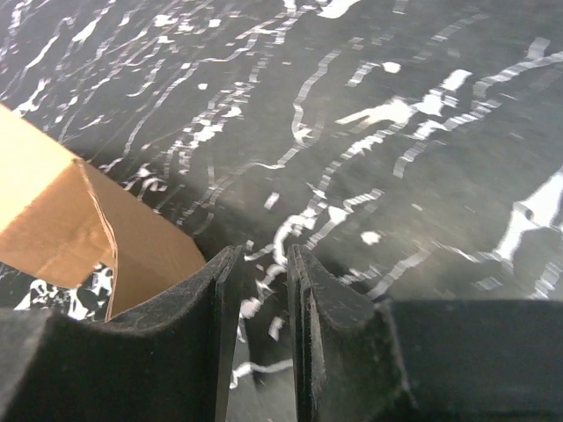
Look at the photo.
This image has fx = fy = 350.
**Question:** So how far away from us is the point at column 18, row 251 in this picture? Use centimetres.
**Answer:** 13.6 cm, roughly.

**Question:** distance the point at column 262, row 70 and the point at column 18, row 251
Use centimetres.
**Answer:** ~16.2 cm

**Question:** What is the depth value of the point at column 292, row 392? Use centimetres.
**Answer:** The point at column 292, row 392 sits about 17.1 cm away.

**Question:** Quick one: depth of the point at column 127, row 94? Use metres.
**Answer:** It's about 0.272 m away.

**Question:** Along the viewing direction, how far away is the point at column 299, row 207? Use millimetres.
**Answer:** Somewhere near 189 mm.

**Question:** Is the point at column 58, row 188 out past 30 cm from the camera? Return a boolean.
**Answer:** False

